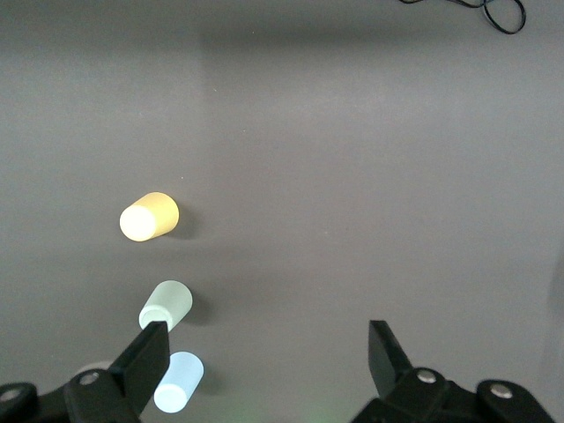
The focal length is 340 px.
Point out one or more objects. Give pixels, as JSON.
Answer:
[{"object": "loose black cable", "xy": [493, 13]}]

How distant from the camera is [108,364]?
0.667 meters

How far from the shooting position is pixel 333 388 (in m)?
0.675

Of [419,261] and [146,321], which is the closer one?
[146,321]

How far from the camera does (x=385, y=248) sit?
0.616 metres

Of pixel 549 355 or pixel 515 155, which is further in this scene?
pixel 549 355

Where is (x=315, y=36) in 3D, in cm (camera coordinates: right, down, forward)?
(4.9, -28.4, 54.6)

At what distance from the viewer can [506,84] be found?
1.833 feet

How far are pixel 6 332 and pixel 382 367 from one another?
31.43 inches

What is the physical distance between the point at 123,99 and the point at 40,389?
0.600 meters

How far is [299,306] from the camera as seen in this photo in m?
0.640

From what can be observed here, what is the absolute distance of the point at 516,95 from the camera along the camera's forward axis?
0.562m

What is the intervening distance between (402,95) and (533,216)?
322 millimetres

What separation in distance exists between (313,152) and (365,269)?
0.233 meters

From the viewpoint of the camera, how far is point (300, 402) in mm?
682

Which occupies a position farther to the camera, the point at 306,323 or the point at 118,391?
the point at 306,323

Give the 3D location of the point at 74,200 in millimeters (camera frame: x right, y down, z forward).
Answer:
(-374, -22, 603)

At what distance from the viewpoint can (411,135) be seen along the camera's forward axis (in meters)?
0.576
